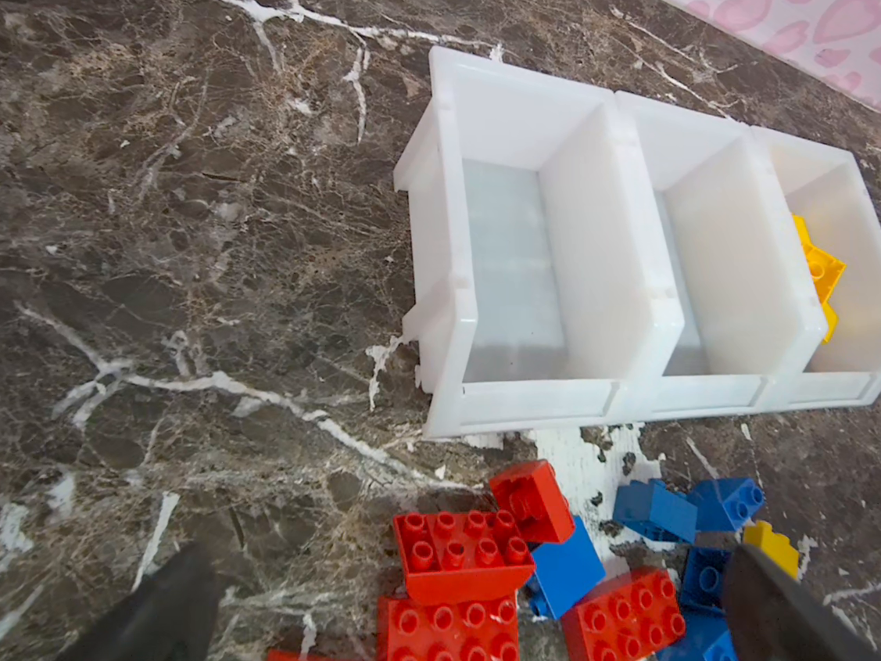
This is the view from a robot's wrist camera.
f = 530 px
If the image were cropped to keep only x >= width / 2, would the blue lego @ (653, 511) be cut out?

No

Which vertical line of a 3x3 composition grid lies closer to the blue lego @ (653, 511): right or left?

Right

